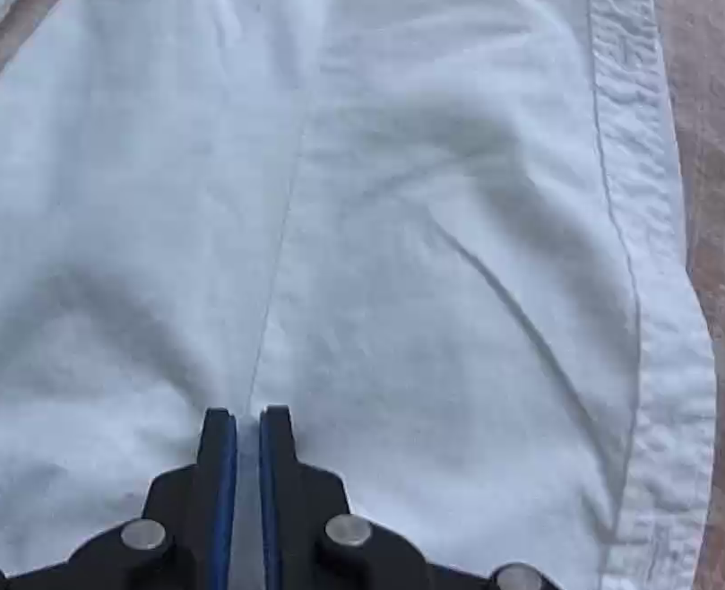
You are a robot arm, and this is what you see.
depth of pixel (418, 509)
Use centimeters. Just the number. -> 11.2
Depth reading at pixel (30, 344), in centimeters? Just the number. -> 12.2
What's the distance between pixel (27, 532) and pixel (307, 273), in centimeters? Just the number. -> 9.3
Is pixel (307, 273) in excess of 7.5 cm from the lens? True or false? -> True.
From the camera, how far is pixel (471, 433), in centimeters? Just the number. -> 11.8
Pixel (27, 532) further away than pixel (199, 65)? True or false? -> False.
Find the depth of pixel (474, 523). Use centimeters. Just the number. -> 11.0
